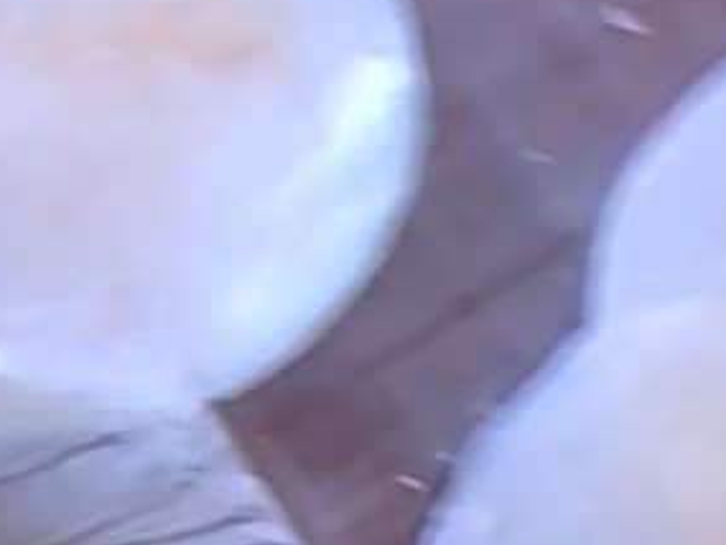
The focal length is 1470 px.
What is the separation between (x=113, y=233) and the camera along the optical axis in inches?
30.18

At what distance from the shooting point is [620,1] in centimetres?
84.4

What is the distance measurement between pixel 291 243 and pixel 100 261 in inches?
3.87

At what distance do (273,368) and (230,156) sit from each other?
115mm

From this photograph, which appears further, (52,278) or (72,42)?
(72,42)

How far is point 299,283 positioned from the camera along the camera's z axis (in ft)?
2.504

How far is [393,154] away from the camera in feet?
2.605

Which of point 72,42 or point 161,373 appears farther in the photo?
point 72,42

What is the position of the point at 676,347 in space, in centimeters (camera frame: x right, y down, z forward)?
(16.1, 3.9, 75.3)

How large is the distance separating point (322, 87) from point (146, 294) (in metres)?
0.150

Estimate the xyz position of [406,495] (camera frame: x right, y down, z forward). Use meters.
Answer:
(0.021, 0.111, 0.726)

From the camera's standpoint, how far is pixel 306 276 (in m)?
0.764

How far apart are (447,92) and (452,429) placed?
0.633 feet

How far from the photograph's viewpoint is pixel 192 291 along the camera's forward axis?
76.0cm

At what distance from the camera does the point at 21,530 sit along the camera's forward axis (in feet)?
2.471

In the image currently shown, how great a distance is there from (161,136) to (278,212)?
0.267ft

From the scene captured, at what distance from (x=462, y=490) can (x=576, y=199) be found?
0.179 metres

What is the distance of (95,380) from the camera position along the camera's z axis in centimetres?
74.3

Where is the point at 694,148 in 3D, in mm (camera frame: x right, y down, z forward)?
(182, -68, 807)

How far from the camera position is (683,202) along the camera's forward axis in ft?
2.604
